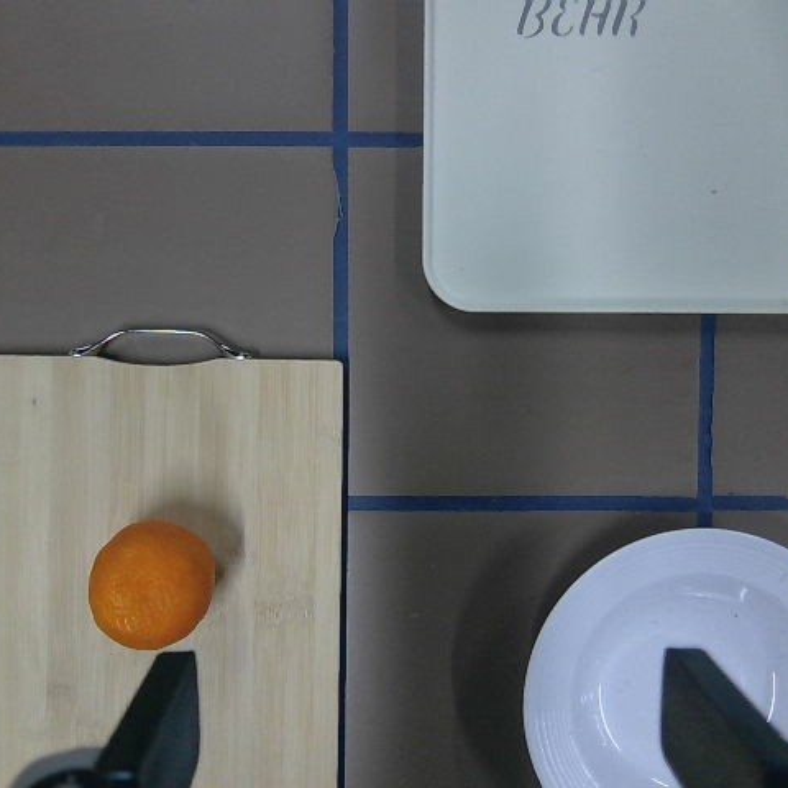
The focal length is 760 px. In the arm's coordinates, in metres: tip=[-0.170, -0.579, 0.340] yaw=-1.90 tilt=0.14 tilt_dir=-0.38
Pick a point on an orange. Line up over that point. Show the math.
Orange: pixel (151, 586)
Spot straight below the gripper: (384, 498)
Gap right in the image ~ -0.132 m
Gap up in the image ~ -0.038 m
Image right, in the arm's axes = (cos(yaw), sin(yaw)) = (cos(-1.90), sin(-1.90)) = (-0.323, -0.946)
Image up, in the arm's axes = (-sin(yaw), cos(yaw)) = (0.946, -0.323)
Move = gap right * image right + gap up * image up = -0.132 * (-0.323, -0.946) + (-0.038) * (0.946, -0.323) = (0.007, 0.137) m
Target = tip + move = (-0.170, -0.579) + (0.007, 0.137) = (-0.163, -0.442) m
Distance to move = sqrt(0.007**2 + 0.137**2) = 0.137 m
Lined up before moving (within 0.02 m)? 0.137 >= 0.02, so no
